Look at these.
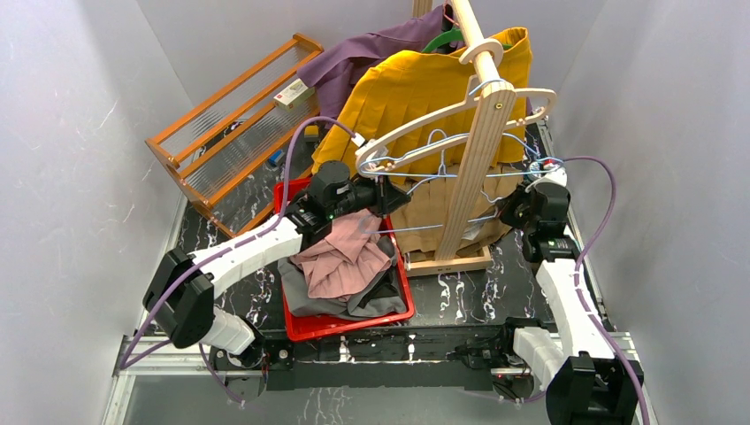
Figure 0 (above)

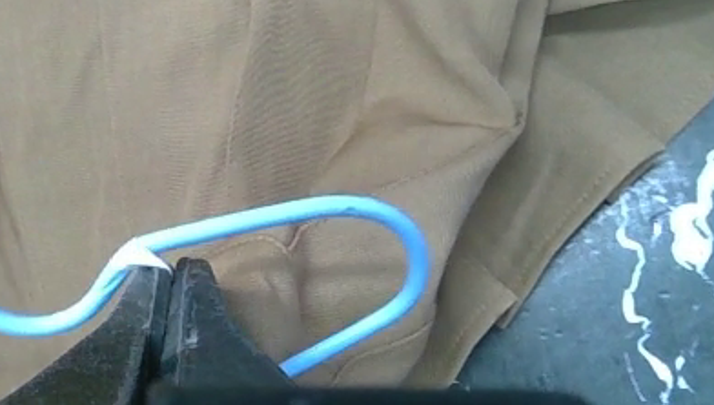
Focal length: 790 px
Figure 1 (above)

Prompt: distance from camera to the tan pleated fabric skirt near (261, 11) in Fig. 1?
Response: I'd estimate 244 millimeters.

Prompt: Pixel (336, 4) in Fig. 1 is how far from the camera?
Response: Its depth is about 251 millimeters.

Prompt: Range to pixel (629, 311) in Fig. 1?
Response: The camera is 273 millimeters from pixel (629, 311) in Fig. 1.

